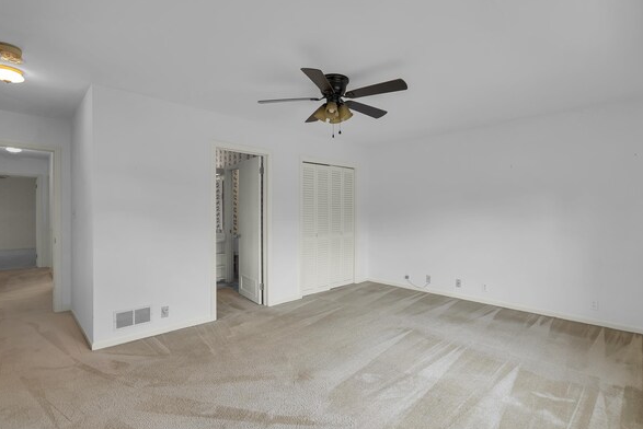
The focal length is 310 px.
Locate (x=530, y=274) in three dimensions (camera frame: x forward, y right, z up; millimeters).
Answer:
(4097, 2759, -784)

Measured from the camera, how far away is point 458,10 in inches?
74.8

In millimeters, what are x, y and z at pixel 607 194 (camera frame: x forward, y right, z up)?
(3530, 3271, 233)

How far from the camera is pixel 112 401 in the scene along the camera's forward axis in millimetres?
2225

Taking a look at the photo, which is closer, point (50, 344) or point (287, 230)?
point (50, 344)

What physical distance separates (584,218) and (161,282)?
4.90 m

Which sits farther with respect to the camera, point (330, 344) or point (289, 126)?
point (289, 126)

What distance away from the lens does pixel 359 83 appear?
2.96 m

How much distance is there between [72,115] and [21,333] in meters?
2.61

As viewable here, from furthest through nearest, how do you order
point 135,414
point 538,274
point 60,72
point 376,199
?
point 376,199, point 538,274, point 60,72, point 135,414

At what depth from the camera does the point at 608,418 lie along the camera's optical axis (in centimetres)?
202

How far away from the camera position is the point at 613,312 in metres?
3.50

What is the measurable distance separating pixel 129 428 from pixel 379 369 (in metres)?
1.81

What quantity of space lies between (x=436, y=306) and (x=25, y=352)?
14.9ft

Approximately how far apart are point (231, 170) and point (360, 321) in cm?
340

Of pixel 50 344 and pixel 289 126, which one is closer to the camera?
pixel 50 344

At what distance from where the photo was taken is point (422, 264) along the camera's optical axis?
204 inches

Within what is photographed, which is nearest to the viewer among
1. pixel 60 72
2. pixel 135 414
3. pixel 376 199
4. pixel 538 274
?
pixel 135 414

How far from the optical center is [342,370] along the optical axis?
2.65 m

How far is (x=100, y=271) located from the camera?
307 centimetres

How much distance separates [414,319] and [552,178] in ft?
8.12

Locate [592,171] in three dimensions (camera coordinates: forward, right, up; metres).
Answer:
(3.63, 3.18, 0.51)

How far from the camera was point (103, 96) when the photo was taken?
121 inches
